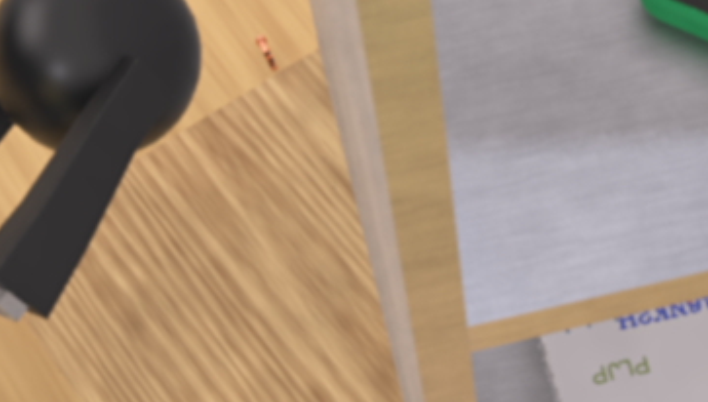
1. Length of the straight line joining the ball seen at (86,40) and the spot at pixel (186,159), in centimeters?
Around 18.3cm, point to point.
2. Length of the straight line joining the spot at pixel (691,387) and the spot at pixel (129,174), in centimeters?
Around 25.0cm, point to point.
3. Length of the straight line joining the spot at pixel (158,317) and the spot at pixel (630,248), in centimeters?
Around 33.1cm, point to point.
